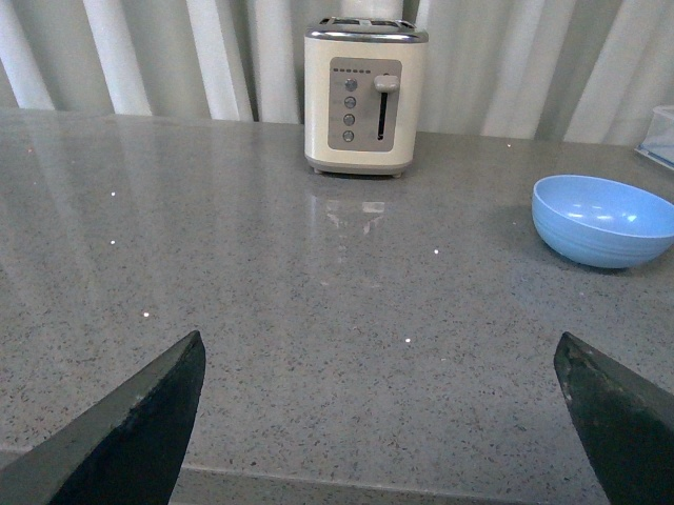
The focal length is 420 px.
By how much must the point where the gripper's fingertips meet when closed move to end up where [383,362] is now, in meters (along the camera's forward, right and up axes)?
(0.190, 0.024, -0.051)

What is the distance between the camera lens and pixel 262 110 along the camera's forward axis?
0.813 meters

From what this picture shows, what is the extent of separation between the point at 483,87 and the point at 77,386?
75.4cm

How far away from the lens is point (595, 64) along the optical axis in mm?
698

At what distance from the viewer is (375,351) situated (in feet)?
0.987

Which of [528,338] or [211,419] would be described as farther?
[528,338]

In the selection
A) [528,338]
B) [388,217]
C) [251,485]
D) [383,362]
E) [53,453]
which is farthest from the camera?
[388,217]

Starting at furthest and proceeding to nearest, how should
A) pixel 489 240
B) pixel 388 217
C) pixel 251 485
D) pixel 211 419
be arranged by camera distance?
pixel 388 217, pixel 489 240, pixel 211 419, pixel 251 485

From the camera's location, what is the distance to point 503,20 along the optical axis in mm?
684

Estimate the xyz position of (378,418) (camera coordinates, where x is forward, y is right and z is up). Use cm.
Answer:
(25.3, 2.5, -9.6)

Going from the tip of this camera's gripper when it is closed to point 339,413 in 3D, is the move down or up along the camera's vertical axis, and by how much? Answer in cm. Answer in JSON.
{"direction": "down", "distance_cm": 7.3}

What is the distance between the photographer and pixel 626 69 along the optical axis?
2.278 feet

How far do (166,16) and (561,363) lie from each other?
856mm

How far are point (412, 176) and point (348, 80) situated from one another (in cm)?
17.0

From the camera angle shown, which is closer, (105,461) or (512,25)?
(105,461)

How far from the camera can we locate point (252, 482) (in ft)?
0.729

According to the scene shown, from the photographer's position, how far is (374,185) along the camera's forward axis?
569 millimetres

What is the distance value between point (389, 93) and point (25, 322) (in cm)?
42.6

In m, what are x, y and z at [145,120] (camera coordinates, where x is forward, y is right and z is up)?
(0.815, -0.372, 0.270)

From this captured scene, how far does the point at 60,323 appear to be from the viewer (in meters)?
0.318

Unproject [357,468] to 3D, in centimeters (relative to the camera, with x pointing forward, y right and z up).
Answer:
(22.6, 1.1, -11.4)

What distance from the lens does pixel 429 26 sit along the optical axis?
680mm

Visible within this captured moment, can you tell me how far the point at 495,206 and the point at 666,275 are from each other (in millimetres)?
187

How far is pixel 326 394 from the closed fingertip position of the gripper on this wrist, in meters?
0.179

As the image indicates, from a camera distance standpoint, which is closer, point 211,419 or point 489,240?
point 211,419

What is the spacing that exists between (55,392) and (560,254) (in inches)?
17.55

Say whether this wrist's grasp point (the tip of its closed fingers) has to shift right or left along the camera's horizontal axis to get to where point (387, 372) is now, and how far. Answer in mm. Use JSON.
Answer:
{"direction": "right", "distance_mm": 25}
